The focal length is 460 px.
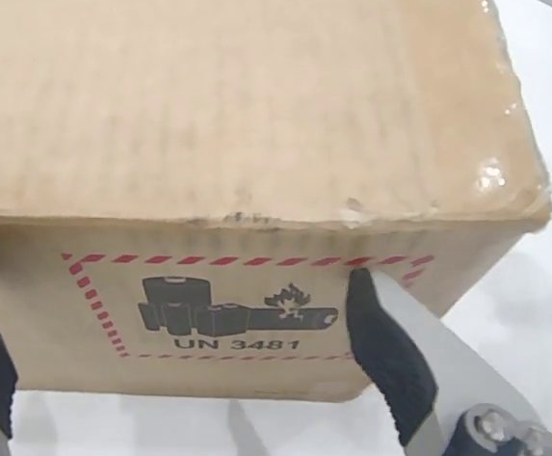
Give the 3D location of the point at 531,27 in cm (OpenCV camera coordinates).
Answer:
(23.1, -18.3, 45.8)

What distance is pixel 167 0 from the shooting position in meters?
0.120

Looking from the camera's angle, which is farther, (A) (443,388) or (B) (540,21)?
(B) (540,21)

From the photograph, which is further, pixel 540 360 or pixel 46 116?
pixel 540 360

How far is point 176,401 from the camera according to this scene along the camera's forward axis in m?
0.233

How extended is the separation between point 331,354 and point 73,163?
122 millimetres

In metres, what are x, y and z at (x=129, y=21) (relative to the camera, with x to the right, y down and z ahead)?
(-0.038, -0.054, 0.115)

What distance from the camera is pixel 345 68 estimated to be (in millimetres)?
116

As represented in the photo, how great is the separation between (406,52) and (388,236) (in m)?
0.045

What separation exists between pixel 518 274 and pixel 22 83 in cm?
29.8

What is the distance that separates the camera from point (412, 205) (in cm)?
11.5

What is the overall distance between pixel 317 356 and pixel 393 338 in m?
0.091

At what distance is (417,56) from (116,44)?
75mm

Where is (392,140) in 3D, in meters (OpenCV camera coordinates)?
(0.029, -0.022, 0.123)

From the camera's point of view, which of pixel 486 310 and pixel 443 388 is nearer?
pixel 443 388

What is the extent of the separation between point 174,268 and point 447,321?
0.207 metres

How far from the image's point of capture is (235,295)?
139 mm

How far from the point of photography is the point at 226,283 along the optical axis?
0.433 feet

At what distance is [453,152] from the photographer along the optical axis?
0.122 metres

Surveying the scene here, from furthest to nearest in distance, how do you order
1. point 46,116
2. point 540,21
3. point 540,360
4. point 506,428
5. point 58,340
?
1. point 540,21
2. point 540,360
3. point 58,340
4. point 46,116
5. point 506,428

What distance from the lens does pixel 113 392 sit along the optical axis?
230mm

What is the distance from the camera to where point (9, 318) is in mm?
147

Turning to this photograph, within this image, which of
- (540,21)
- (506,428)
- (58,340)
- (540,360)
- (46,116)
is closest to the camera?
(506,428)
